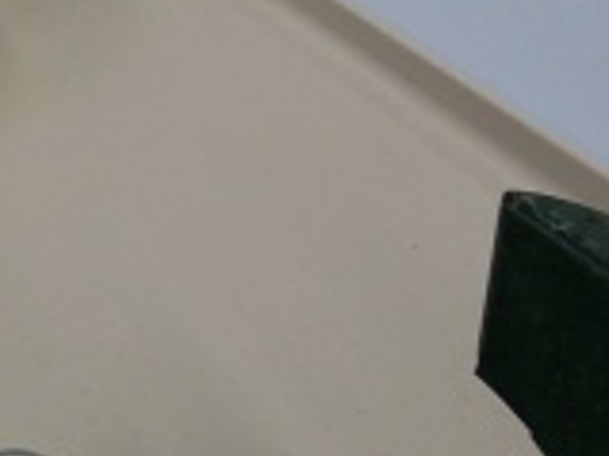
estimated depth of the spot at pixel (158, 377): 19.5 cm
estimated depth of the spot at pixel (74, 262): 21.5 cm
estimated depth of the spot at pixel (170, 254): 22.0 cm
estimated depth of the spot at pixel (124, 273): 21.4 cm
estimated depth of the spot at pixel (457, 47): 29.9 cm
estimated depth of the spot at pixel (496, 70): 29.1 cm
